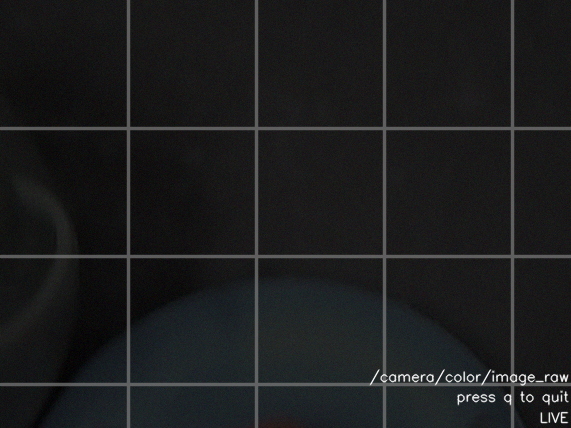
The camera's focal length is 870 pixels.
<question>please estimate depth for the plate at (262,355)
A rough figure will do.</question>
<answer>373 millimetres</answer>
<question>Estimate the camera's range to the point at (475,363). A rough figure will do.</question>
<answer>343 millimetres</answer>
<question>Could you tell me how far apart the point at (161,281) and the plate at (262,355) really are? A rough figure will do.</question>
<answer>63 millimetres</answer>
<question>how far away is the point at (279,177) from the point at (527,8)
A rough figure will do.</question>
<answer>170 millimetres</answer>
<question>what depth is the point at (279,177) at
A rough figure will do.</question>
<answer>433 millimetres</answer>
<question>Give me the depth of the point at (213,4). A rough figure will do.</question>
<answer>503 millimetres</answer>
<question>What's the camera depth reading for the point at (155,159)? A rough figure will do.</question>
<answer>444 millimetres</answer>
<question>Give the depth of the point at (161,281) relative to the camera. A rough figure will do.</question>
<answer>403 millimetres</answer>
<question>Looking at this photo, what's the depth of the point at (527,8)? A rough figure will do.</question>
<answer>483 millimetres</answer>
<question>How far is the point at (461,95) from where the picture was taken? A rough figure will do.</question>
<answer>453 millimetres</answer>
